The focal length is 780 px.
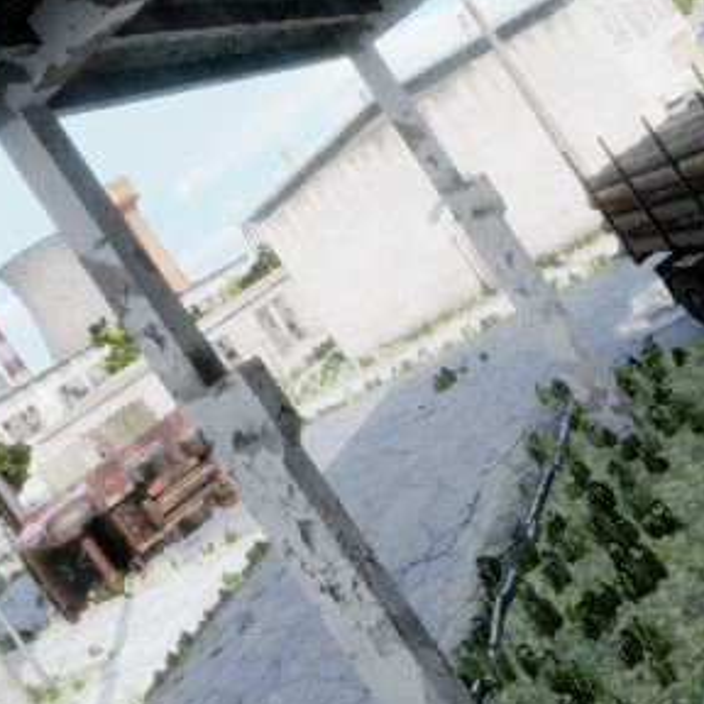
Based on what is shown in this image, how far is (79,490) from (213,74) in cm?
2081

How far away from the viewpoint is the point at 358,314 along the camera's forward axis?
33.9 meters

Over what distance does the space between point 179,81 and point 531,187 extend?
21.7 m

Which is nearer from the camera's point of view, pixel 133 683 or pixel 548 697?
pixel 548 697

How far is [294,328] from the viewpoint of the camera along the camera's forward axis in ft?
225

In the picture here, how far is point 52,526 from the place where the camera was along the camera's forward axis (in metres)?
26.0

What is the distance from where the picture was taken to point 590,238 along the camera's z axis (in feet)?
89.1

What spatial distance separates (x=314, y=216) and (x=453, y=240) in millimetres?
6174

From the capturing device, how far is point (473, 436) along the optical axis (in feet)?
58.0

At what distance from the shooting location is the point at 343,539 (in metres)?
6.74

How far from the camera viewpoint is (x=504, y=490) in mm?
14202

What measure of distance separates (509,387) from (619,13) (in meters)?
21.7

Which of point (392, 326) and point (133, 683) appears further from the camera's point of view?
point (392, 326)

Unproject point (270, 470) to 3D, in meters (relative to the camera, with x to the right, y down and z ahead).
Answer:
(-0.64, 0.89, 6.65)

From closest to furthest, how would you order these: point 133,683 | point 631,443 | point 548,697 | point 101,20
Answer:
point 101,20, point 548,697, point 631,443, point 133,683

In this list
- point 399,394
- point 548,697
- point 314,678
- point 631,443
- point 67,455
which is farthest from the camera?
point 67,455

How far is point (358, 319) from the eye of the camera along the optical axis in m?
34.0

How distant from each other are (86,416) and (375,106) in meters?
25.7

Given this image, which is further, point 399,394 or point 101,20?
point 399,394

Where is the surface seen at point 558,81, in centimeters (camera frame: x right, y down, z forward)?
(738, -964, 2621)

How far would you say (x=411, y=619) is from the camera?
697cm

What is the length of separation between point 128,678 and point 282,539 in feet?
43.6

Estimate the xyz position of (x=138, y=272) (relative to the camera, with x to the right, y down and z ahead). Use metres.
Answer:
(-1.73, -0.69, 6.49)
